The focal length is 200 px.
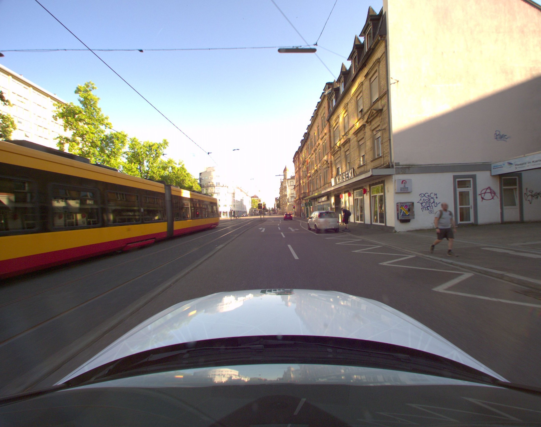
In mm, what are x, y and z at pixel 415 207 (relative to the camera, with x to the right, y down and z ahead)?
(8812, -264, 12618)

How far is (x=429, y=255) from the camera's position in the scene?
22.0ft

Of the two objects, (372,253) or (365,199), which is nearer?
(372,253)

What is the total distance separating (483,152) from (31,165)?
2068cm

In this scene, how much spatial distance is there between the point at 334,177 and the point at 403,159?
11908 millimetres

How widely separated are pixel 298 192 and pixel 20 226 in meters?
49.1

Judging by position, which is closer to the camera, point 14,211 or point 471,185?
point 14,211

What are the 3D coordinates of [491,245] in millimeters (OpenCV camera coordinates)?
(7738, 1185, 7205)

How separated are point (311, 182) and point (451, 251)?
3099 cm

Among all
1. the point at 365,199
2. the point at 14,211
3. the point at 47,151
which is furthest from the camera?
the point at 365,199

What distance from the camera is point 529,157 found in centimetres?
1072

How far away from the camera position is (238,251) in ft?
26.3

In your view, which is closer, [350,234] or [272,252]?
[272,252]

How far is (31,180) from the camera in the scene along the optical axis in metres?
4.93

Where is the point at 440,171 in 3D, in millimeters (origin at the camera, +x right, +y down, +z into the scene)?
(10334, -2482, 12582)

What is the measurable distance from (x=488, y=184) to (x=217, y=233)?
18322mm

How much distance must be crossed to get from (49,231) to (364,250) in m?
9.84

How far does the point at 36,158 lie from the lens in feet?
16.7

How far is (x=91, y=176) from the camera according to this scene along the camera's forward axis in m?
6.62

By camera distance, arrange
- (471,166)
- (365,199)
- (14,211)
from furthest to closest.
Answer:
(365,199)
(471,166)
(14,211)

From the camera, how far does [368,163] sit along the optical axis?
619 inches

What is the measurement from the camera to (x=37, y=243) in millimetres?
5010

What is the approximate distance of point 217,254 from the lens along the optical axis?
25.1ft
